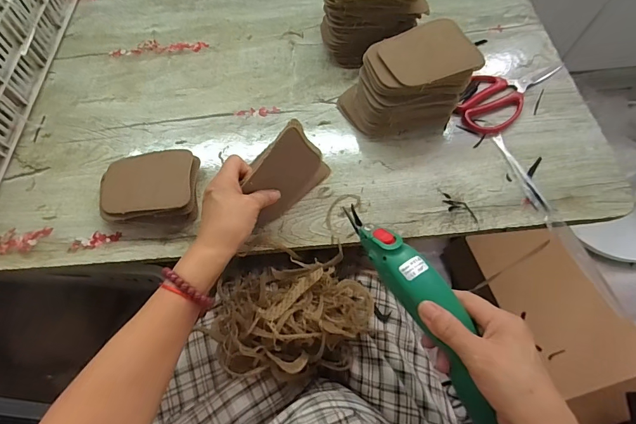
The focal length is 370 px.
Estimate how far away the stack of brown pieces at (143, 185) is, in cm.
48.5
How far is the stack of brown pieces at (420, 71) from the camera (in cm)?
50.6
